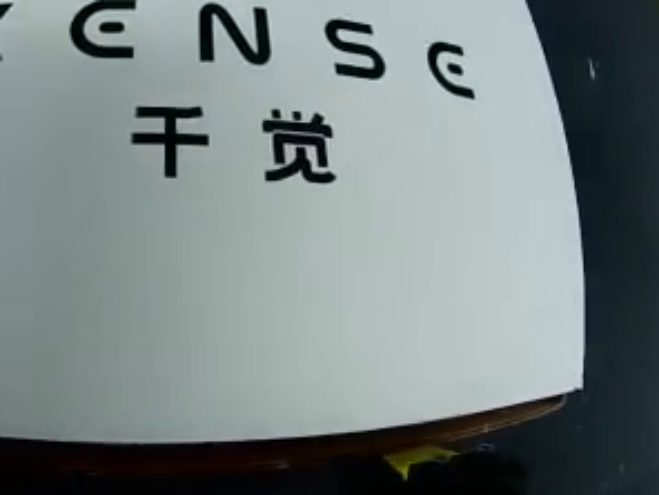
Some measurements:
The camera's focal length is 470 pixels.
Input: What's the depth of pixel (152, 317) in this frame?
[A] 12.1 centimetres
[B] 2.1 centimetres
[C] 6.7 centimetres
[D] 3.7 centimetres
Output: [C]
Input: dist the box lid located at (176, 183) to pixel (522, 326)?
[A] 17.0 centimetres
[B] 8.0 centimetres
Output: [B]
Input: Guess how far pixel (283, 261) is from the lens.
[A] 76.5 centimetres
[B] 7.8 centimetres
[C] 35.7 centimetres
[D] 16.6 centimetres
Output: [B]
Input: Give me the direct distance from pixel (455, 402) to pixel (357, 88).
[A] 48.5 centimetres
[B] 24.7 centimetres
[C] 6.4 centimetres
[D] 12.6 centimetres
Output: [C]
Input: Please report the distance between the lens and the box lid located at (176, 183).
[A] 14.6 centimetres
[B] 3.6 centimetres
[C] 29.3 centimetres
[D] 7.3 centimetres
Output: [D]
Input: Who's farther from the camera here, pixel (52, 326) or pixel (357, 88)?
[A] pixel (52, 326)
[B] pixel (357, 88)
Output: [B]
